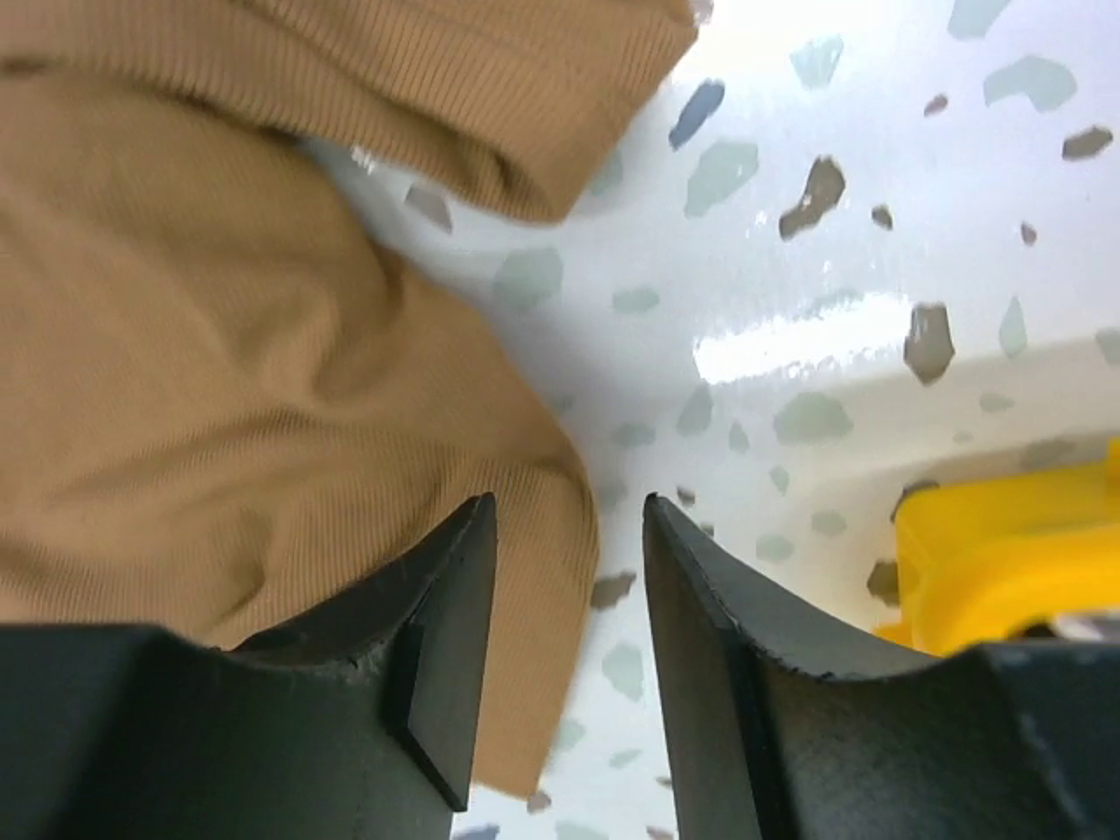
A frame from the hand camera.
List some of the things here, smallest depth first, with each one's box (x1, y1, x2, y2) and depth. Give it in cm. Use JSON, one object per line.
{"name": "yellow plastic object", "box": [878, 439, 1120, 656], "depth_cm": 13.2}
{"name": "brown cloth", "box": [0, 0, 695, 794], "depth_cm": 18.0}

